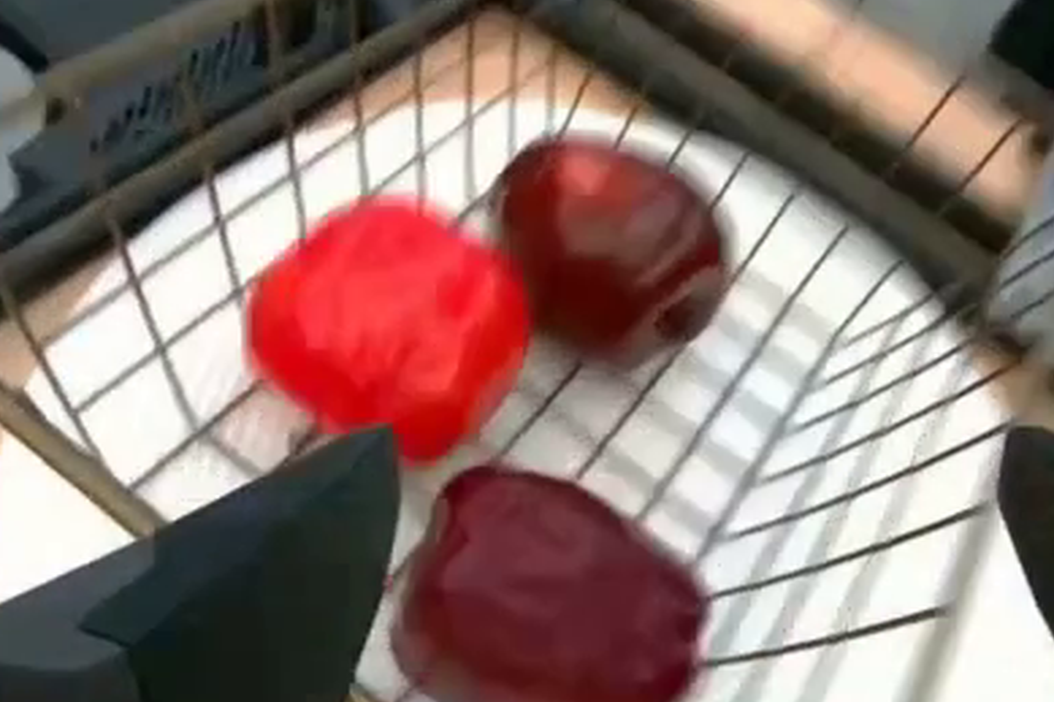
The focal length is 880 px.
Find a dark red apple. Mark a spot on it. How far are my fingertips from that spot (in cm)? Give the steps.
Where the fingertips would meet: at (697, 476), depth ~ 11.0 cm
Dark red apple: at (610, 242), depth ~ 27.4 cm
Ahead = object depth - fingertip depth = 27.4 - 11.0 = 16.4 cm
Right of the fingertips ~ -1.2 cm
Down from the fingertips ~ -4.4 cm
Total distance = sqrt(ahead**2 + right**2 + down**2) = sqrt(16.4**2 + (-1.2)**2 + (-4.4)**2) = 17.0 cm
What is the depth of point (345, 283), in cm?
23.9
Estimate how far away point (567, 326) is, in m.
0.29
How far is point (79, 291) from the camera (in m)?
0.29
